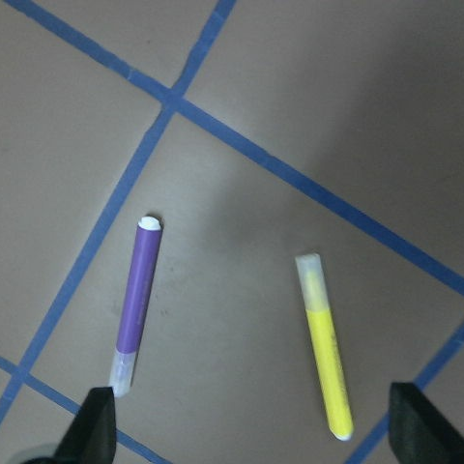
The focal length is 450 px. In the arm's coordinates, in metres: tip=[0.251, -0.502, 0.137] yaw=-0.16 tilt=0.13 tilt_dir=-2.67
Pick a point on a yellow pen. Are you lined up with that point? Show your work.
Yellow pen: at (309, 263)
Spot straight below the gripper: (256, 276)
Error right in the picture ~ 0.036 m
Error up in the picture ~ 0.011 m
Picture right, in the arm's axes = (cos(yaw), sin(yaw)) = (cos(-0.16), sin(-0.16)) = (0.987, -0.159)
Picture up, in the arm's axes = (-sin(yaw), cos(yaw)) = (0.159, 0.987)
Move = error right * picture right + error up * picture up = 0.036 * (0.987, -0.159) + 0.011 * (0.159, 0.987) = (0.037, 0.005) m
Target = tip + move = (0.251, -0.502) + (0.037, 0.005) = (0.288, -0.497) m
Length of the move = sqrt(0.037**2 + 0.005**2) = 0.037 m
Lined up (within 0.02 m)? 0.037 >= 0.02, so no
